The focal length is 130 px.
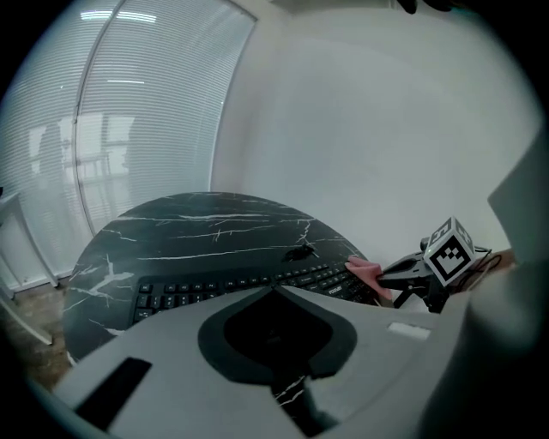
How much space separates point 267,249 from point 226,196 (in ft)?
1.178

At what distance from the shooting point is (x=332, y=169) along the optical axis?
744mm

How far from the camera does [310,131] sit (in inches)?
30.08

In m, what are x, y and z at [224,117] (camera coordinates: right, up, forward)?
(-0.418, 0.870, 0.878)

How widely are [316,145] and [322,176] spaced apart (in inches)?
8.47

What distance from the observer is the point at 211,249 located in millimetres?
258

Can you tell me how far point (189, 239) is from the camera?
261mm

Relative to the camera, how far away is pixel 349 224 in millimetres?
738

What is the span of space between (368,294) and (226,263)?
0.303 m

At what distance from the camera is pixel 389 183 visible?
553 mm

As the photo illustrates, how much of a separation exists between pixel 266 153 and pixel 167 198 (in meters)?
0.860

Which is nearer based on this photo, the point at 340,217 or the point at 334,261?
the point at 334,261

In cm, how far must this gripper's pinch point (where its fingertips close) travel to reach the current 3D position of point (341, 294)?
17.8

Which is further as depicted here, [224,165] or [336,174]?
[224,165]

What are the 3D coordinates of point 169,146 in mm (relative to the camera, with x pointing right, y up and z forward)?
(-763, 542, 714)

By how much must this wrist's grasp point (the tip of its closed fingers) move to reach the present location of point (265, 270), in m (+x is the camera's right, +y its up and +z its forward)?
(-0.024, -0.038, 0.116)

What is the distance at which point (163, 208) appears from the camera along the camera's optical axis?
0.333m

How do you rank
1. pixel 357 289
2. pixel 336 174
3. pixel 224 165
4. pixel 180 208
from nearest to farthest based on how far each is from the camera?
1. pixel 357 289
2. pixel 180 208
3. pixel 336 174
4. pixel 224 165

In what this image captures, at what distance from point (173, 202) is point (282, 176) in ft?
2.575

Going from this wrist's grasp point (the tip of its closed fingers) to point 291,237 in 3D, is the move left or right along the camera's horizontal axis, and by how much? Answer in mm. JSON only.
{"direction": "right", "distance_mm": 44}

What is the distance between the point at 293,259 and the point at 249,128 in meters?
1.223

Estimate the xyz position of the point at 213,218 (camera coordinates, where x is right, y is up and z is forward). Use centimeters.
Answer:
(-18.3, 0.6, 36.7)

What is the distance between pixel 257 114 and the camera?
3.190 feet

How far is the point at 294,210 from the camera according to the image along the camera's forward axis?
24.48 inches

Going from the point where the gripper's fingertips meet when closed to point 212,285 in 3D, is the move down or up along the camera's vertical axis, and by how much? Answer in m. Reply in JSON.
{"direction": "down", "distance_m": 0.040}

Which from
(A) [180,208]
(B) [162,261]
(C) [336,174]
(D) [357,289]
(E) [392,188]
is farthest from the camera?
(C) [336,174]

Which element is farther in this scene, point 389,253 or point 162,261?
point 389,253
